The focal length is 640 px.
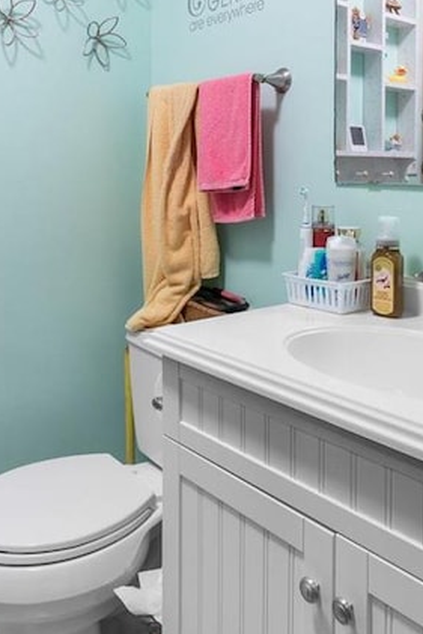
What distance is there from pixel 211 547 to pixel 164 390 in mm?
264

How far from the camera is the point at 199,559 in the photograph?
115 cm

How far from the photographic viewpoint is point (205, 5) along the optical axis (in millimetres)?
1684

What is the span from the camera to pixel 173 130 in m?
1.67

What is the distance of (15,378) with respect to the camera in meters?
1.85

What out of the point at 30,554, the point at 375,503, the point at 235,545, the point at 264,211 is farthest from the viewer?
the point at 264,211

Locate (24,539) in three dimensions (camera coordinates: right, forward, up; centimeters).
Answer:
(-37, 134, -43)

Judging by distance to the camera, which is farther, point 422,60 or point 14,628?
point 14,628

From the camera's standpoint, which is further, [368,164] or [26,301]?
[26,301]

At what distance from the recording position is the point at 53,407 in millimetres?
1934

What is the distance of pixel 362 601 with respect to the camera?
85cm

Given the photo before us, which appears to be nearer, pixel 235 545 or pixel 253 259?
pixel 235 545

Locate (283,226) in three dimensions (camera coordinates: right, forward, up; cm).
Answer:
(18, 158, 23)

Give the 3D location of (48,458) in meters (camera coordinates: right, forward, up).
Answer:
(-0.48, 1.97, -0.40)

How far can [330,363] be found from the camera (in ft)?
3.82

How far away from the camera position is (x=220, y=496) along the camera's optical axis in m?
1.07

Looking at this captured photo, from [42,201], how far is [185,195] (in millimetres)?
429

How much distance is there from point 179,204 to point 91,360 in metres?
0.59

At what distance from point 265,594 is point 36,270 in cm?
114

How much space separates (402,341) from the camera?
1.17 meters

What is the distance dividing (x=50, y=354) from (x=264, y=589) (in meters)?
1.08

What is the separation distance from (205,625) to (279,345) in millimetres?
483

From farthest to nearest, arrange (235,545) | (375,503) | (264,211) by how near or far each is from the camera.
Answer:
(264,211) > (235,545) > (375,503)
